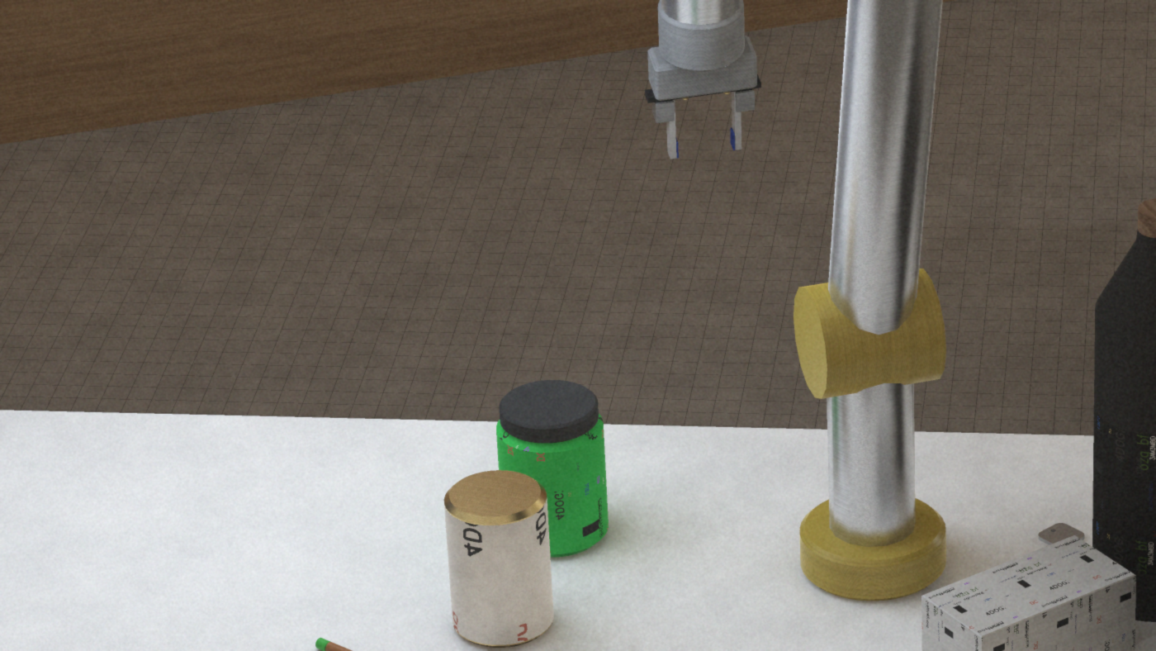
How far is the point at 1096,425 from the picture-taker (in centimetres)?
304.9

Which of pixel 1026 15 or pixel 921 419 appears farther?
pixel 1026 15

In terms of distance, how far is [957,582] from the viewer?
3.014 m

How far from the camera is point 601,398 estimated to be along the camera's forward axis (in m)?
4.668

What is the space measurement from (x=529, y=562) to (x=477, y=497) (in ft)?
0.194

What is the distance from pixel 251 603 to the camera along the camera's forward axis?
3167mm

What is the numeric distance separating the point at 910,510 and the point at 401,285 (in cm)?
185.8

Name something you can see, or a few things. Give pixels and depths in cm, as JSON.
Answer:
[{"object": "can", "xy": [499, 558], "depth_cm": 305.7}]

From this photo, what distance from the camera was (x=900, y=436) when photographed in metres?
3.093

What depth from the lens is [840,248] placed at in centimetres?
300.8

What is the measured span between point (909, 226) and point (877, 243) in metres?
0.025

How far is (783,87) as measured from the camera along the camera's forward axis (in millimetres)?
5352

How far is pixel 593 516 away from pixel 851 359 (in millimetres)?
268

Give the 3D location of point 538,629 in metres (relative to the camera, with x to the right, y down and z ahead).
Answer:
(-0.028, 0.219, 3.097)

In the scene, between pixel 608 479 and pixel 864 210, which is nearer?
pixel 864 210

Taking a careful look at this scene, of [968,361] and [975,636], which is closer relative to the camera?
[975,636]

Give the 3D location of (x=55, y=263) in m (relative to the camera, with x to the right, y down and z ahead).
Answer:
(-0.612, -0.072, 5.017)

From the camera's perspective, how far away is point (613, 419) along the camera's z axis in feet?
15.178
